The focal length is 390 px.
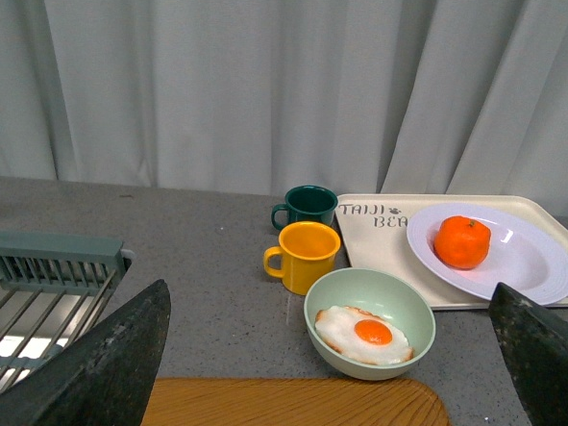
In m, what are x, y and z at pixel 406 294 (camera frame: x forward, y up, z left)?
(0.431, -0.093, -0.139)

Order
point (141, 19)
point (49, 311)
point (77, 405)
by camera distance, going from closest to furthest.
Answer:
point (77, 405)
point (49, 311)
point (141, 19)

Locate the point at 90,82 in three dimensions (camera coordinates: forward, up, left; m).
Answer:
(0.607, 0.204, 0.302)

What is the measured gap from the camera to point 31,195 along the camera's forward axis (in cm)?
67.7

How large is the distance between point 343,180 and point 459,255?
0.24 meters

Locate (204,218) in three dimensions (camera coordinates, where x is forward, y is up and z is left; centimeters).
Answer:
(63.5, -1.0, 13.1)

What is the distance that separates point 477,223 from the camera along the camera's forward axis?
532 millimetres

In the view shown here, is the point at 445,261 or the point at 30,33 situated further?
the point at 30,33

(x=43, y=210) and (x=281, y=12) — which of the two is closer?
(x=281, y=12)

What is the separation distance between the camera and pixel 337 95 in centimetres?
59.9

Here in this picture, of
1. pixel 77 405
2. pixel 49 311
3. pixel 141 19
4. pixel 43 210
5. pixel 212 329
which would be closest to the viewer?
pixel 77 405

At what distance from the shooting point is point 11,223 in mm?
608

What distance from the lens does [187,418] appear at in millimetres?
337

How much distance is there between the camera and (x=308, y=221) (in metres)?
0.53

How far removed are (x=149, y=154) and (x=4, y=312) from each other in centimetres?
32.6

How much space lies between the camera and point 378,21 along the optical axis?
534 millimetres

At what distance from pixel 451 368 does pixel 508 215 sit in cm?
33.3

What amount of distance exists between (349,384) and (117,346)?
34.4cm

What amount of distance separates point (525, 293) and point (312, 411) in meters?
0.34

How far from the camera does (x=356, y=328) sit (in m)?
0.41

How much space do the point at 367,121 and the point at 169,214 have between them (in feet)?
1.17

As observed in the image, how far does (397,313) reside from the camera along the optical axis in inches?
17.10
